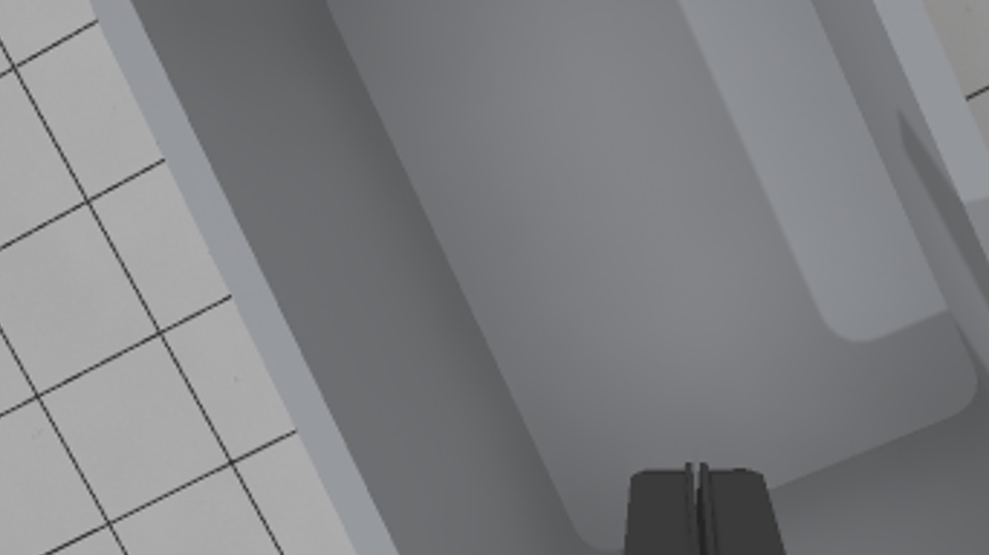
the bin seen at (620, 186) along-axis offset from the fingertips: 9.4 centimeters
